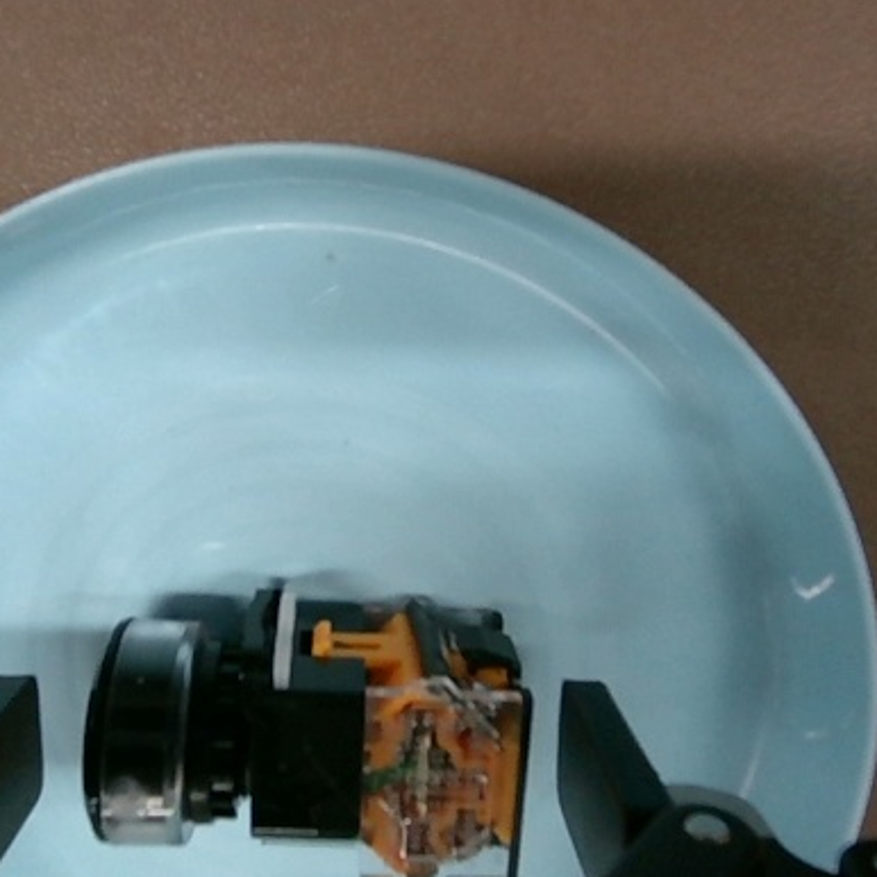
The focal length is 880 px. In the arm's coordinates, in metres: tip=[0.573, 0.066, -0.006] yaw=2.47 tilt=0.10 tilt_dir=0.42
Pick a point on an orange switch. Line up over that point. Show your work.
Orange switch: at (391, 762)
Going straight down, the gripper lands at: (299, 728)
Error right in the image ≈ 0.018 m
Error up in the image ≈ 0.012 m, ignoring height (the point only appears below the landing spot because of the viewpoint)
Image right, in the arm's axes = (cos(yaw), sin(yaw)) = (cos(2.47), sin(2.47)) = (-0.783, 0.622)
Image up, in the arm's axes = (-sin(yaw), cos(yaw)) = (-0.622, -0.783)
Move = error right × image right + error up × image up = 0.018 × (-0.783, 0.622) + 0.012 × (-0.622, -0.783) = (-0.022, 0.002) m
Target = tip + move = (0.573, 0.066) + (-0.022, 0.002) = (0.551, 0.068) m
Length of the move = √((-0.022)² + 0.002²) = 0.022 m
Already lined up (within 0.02 m)? 0.022 ≥ 0.02, so no
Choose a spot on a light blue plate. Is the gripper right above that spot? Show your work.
Light blue plate: at (303, 344)
Going straight down, the gripper lands at: (299, 728)
Error right in the image ≈ 0.003 m
Error up in the image ≈ 0.073 m
Image right, in the arm's axes = (cos(yaw), sin(yaw)) = (cos(2.47), sin(2.47)) = (-0.783, 0.622)
Image up, in the arm's axes = (-sin(yaw), cos(yaw)) = (-0.622, -0.783)
Move = error right × image right + error up × image up = 0.003 × (-0.783, 0.622) + 0.073 × (-0.622, -0.783) = (-0.048, -0.055) m
Target = tip + move = (0.573, 0.066) + (-0.048, -0.055) = (0.525, 0.011) m
Length of the move = √((-0.048)² + (-0.055)²) = 0.073 m
Lined up (within 0.02 m)? 0.073 ≥ 0.02, so no
